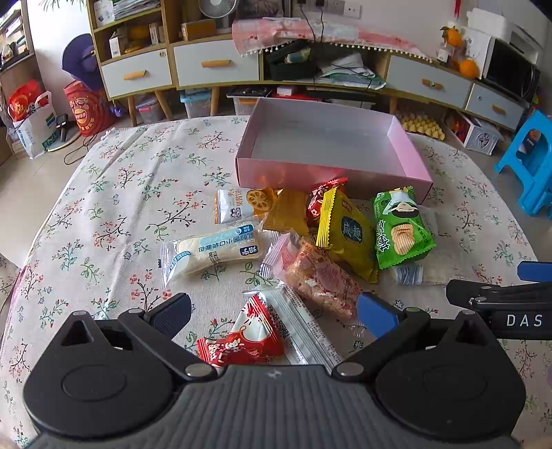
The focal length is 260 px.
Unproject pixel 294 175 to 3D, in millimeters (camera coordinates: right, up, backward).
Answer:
(25, 70, -298)

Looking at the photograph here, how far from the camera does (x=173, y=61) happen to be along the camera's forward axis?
2.804ft

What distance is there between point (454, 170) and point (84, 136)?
5.515 ft

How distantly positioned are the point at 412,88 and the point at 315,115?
869 millimetres

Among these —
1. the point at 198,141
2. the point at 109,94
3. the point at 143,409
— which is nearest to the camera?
the point at 143,409

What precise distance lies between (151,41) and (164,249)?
3.976ft

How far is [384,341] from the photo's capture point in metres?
0.071

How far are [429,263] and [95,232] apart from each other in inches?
15.60

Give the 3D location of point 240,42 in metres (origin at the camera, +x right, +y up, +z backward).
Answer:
(-0.131, 0.761, -0.804)

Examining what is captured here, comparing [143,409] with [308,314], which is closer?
[143,409]

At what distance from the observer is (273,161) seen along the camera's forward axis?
0.938ft

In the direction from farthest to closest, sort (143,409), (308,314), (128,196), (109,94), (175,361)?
(109,94), (128,196), (308,314), (175,361), (143,409)

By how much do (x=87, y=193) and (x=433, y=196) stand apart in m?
0.529

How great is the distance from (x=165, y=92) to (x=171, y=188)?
3.299ft

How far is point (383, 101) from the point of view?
3.499 feet

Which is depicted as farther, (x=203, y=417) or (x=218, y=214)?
(x=218, y=214)

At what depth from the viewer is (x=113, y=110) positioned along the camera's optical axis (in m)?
1.071

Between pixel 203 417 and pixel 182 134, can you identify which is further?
pixel 182 134

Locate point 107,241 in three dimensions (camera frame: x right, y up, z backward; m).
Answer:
(-0.202, -0.008, -0.266)

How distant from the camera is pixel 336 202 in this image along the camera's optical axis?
21.9 centimetres

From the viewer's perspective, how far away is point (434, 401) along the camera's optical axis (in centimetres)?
4.0

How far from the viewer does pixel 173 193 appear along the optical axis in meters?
0.317

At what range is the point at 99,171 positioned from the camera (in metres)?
0.353
